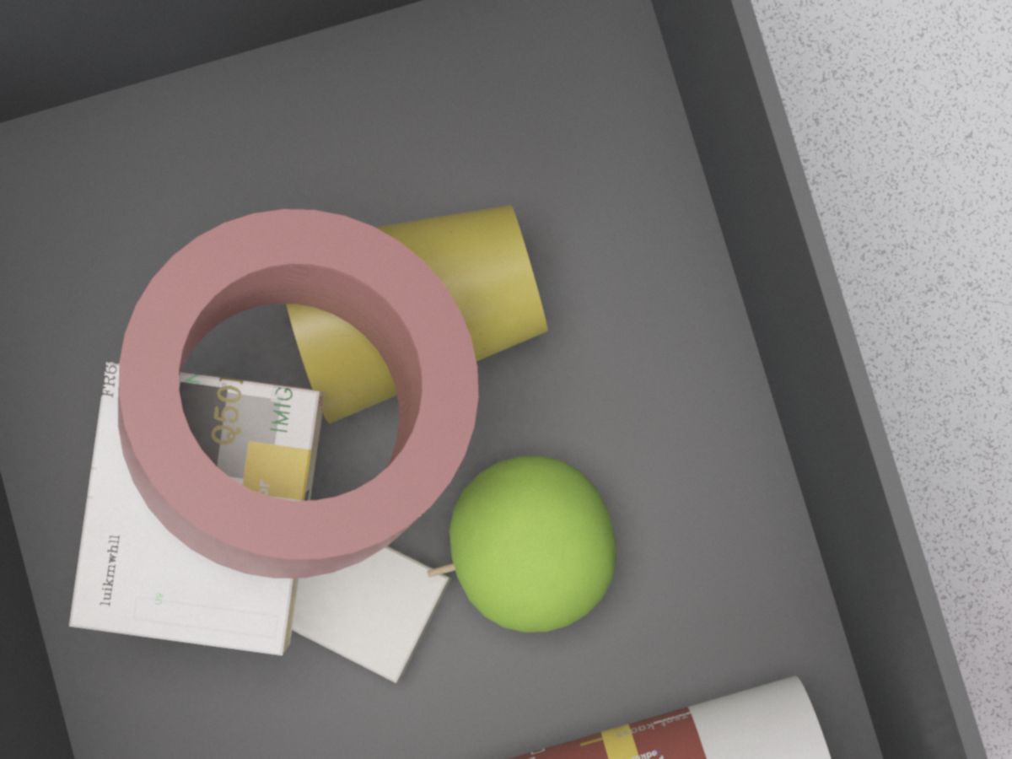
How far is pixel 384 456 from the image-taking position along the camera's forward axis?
0.707 metres

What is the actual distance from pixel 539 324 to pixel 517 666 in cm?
13.1

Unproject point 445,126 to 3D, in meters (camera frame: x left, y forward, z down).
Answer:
(0.023, 0.719, -0.098)

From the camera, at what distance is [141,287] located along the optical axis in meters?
0.716

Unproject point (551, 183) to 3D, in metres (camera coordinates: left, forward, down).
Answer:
(-0.018, 0.716, -0.075)

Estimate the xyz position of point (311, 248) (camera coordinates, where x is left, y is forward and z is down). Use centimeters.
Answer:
(6.2, 59.2, -4.2)

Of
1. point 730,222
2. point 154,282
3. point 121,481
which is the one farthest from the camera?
point 730,222

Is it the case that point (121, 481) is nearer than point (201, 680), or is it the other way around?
point (121, 481)

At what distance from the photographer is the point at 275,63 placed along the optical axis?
2.375ft

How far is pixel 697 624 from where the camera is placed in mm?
697

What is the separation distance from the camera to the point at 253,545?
0.567m

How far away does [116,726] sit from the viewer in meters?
0.699

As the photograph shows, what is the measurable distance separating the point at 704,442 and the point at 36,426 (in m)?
0.254

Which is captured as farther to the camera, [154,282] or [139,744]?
[139,744]

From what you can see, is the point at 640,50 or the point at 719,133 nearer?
the point at 719,133

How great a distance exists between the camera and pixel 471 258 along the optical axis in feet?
2.144

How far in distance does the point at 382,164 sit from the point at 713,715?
0.243 meters

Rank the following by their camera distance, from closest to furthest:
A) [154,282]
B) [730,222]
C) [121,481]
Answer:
[154,282] < [121,481] < [730,222]

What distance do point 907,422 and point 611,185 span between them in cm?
14.4

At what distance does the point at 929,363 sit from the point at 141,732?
328 millimetres

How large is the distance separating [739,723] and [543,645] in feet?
0.289

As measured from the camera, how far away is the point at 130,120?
0.723 meters

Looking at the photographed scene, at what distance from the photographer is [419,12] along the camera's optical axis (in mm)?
724
